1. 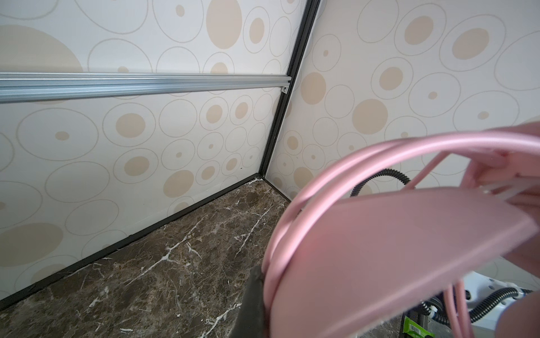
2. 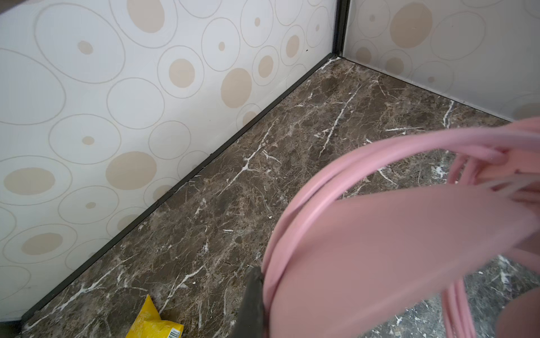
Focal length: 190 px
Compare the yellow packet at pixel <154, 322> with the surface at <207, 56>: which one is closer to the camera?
The yellow packet at pixel <154, 322>.

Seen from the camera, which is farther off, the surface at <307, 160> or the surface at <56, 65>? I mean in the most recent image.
The surface at <307, 160>.

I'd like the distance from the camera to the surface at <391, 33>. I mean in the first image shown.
20.4 in.

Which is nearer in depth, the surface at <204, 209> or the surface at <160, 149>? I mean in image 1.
The surface at <160, 149>.

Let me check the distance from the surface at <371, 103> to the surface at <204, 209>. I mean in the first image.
26.0 in.

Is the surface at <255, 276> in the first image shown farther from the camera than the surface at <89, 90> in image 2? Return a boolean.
False

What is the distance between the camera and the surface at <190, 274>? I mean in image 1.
20.8 in.

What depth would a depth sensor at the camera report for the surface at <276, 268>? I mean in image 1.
2.7 in.

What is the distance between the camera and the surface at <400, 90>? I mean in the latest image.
21.2 in.

